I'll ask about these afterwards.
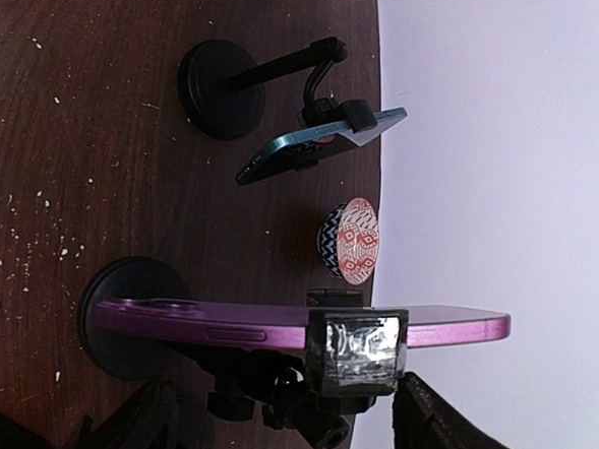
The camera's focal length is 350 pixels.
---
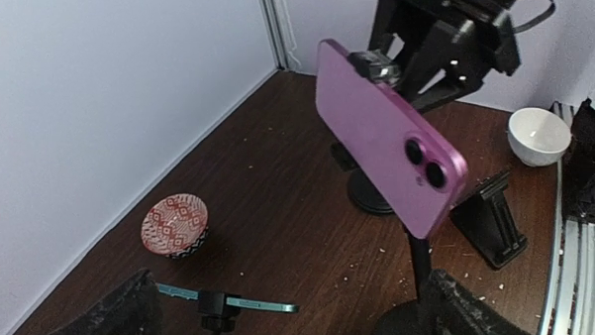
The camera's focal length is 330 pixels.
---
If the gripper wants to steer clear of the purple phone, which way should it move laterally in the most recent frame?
left
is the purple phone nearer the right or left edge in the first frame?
left
